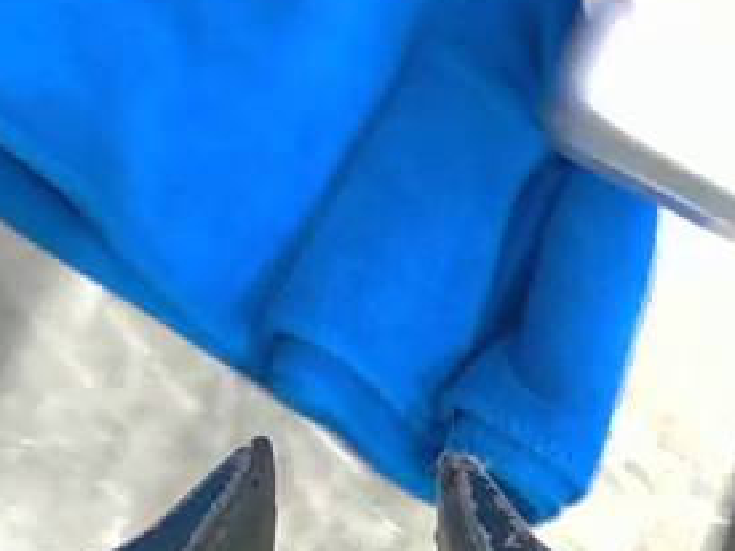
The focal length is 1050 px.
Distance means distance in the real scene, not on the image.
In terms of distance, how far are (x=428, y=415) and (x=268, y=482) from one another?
0.129 meters

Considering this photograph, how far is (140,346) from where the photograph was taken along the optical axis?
256mm

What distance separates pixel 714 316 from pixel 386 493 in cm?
15.5

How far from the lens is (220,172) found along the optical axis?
0.873ft

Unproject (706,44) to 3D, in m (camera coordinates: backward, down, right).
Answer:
(-0.136, -0.030, 0.044)

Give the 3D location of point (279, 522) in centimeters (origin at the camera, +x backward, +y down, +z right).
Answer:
(-27.3, 6.5, -2.3)

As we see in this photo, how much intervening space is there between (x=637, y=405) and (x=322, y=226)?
0.464ft

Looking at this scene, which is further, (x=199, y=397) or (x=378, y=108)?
(x=378, y=108)

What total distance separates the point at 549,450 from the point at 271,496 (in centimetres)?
12.6

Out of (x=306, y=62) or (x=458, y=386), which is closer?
(x=458, y=386)

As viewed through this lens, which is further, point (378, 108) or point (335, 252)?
point (378, 108)

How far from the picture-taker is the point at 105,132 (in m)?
0.250

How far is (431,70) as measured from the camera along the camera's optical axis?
29.1cm

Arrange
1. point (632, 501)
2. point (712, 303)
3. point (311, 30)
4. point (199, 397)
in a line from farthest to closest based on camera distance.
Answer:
point (712, 303) > point (632, 501) > point (311, 30) > point (199, 397)

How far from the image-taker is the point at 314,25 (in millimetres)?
285

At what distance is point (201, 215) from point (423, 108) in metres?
0.068

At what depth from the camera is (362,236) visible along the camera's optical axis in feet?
0.875

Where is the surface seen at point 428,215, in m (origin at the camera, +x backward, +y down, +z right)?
(-0.272, -0.015, 0.016)

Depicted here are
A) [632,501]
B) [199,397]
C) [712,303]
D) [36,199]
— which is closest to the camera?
[36,199]

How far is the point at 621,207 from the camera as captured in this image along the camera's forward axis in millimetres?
279

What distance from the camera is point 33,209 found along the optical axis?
24.1 cm

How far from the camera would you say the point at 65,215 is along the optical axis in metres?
0.245
